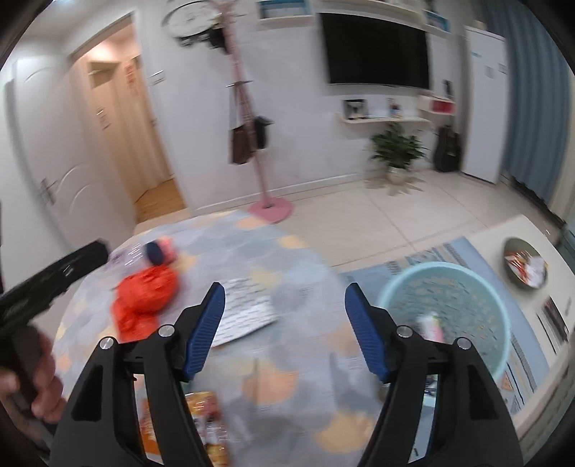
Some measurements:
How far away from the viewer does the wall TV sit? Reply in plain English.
The wall TV appears at a camera distance of 1191 millimetres.
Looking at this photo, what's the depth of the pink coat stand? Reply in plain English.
The range from the camera to the pink coat stand is 1720 millimetres.
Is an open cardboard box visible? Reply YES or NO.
NO
